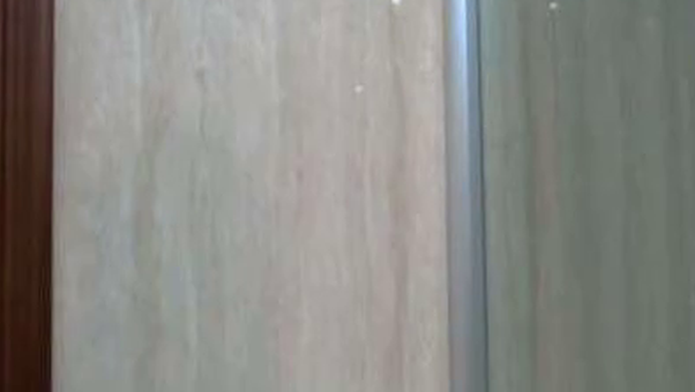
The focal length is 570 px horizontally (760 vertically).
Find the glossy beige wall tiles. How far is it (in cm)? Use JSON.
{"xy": [269, 82], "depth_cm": 68.3}
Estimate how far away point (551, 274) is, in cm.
70.4
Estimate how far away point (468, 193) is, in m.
0.797
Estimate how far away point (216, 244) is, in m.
0.644
